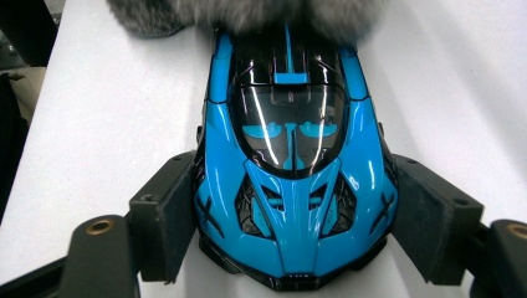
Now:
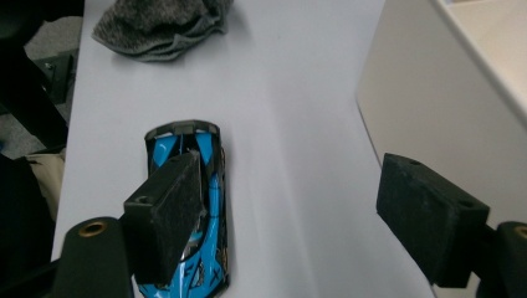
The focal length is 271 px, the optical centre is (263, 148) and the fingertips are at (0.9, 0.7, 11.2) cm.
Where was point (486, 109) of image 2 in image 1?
out of view
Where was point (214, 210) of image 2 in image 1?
[356, 91]
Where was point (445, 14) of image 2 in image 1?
out of view
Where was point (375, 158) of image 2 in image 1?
out of view
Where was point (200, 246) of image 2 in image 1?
[339, 149]
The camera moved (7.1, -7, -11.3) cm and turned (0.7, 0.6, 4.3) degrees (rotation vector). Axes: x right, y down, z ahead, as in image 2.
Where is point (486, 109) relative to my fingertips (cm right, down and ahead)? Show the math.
In image 1: out of view, so can't triangulate
Estimated depth ≈ 12.2 cm
Right of the camera ≈ 10.2 cm
Down from the camera ≈ -1.8 cm
Offset = (right, down, depth) - fingertips = (10.2, -1.8, 12.2) - (0.9, 0.7, 11.2) = (9.3, -2.5, 1.0) cm
Between the fingers? no
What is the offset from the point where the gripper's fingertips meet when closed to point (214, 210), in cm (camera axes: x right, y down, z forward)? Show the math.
In image 1: (356, 91)
Lens distortion: small
Corrected for the turn = (356, 91) rotated by (-0.7, -0.6, -4.3) degrees = (348, 88)
Shift in x = 348 - 214 = 134 px
Pixels from centre = 348 - 263 = 85 px
Depth = (focal length × move right - pixels from centre × move ahead) / shift = (271 × 7.1 - 85 × (-11.3)) / 134 = (1924.1 - (-960.5)) / 134 = 2884.6 / 134 = 21.5 cm
Right of the camera = (x - centre x) × depth / focal length = (214 - 263) × 21.5 / 271 = -3.9 cm
Down from the camera = (y - centre y) × depth / focal length = (210 - 148) × 21.5 / 271 = 4.9 cm
Offset = (right, down, depth) - fingertips = (-3.9, 4.9, 21.5) - (0.9, 0.7, 11.2) = (-4.8, 4.2, 10.3) cm
Between the fingers? no
